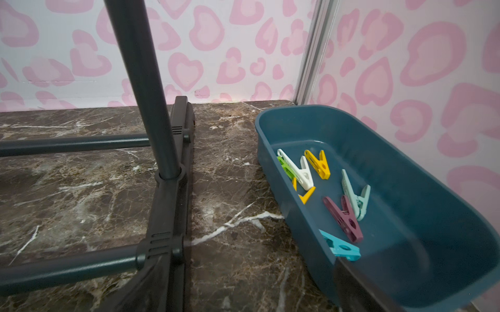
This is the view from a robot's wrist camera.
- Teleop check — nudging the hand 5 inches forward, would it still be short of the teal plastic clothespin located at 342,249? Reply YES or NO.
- NO
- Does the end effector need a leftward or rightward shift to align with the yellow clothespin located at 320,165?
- Confirmed: right.
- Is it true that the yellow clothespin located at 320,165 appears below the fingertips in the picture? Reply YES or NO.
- NO.
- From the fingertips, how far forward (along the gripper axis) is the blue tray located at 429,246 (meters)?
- Looks like 0.065 meters.
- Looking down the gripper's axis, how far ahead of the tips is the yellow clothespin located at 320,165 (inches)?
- Approx. 6.7 inches.
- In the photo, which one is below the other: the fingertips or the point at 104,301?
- In the photo, the point at 104,301 is below the fingertips.
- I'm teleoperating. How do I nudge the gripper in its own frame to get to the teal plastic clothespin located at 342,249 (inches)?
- The gripper should go 3.7 inches right, 2.8 inches down and 2.3 inches forward.
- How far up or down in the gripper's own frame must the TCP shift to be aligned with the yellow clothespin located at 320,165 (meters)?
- The gripper's vertical error to the yellow clothespin located at 320,165, expressed in its own frame, is 0.041 meters down.
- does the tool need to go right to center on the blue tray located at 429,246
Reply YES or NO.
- YES
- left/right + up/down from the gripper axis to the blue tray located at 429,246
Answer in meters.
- Aligning the claw with the blue tray located at 429,246 in the gripper's frame takes 0.192 meters right and 0.074 meters down.
